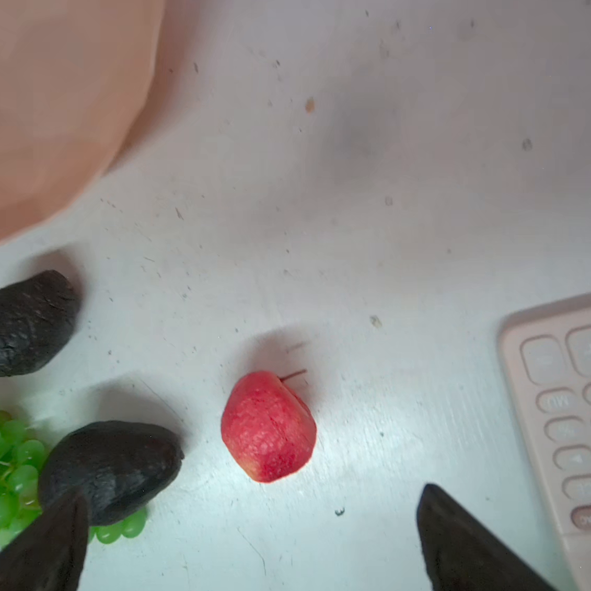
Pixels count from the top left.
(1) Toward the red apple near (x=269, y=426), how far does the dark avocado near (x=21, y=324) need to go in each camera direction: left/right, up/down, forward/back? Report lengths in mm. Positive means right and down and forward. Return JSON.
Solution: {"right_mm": 161, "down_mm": 50, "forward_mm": -42}
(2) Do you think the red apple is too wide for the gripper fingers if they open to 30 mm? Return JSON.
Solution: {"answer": true}
